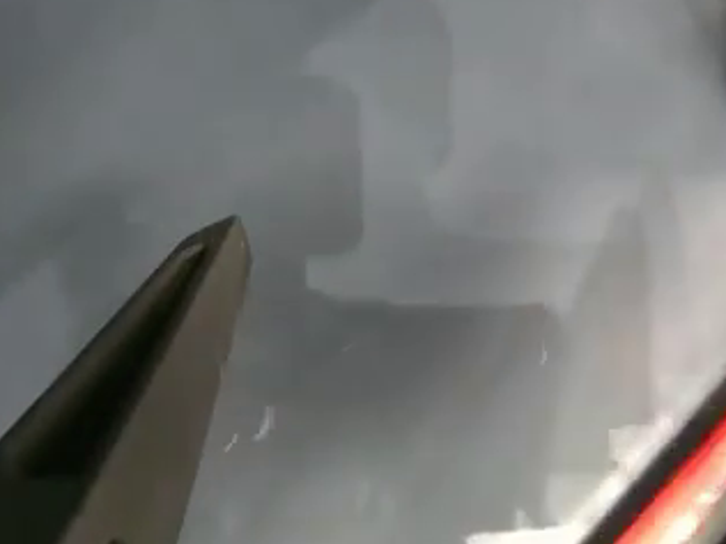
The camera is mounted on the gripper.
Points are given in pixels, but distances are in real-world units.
(1) Judging from the image, how far is pixel 573,226 from pixel 550,352?
Solution: about 0.03 m
(2) Tell me the distance from the camera to pixel 451,134.
Solution: about 0.20 m
(3) Quick one: depth of pixel 550,352?
Solution: about 0.19 m
